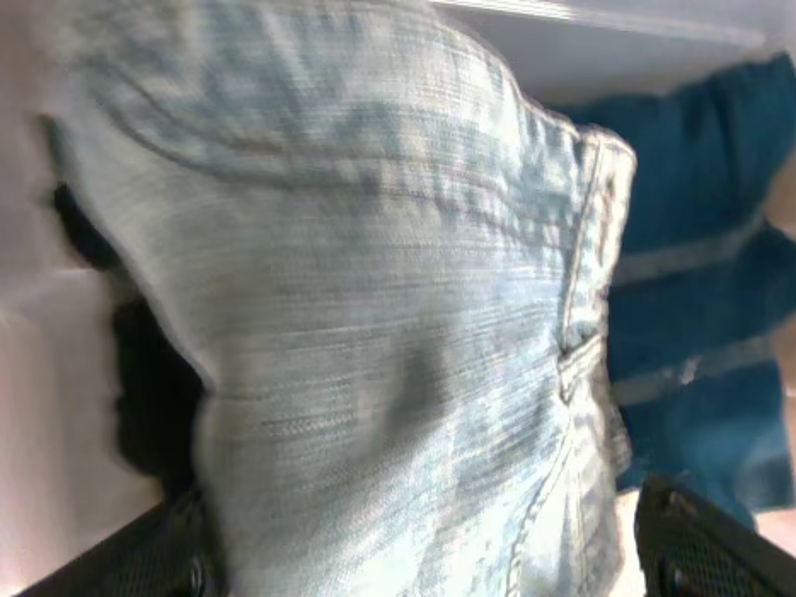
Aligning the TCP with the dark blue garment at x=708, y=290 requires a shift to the right.
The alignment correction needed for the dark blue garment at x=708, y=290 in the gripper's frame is 5.1 inches to the right and 1.4 inches down.
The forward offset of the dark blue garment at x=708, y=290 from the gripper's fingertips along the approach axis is 6.6 inches.
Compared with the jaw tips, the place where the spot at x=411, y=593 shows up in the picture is lower.
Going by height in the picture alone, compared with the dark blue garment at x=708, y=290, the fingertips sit lower.
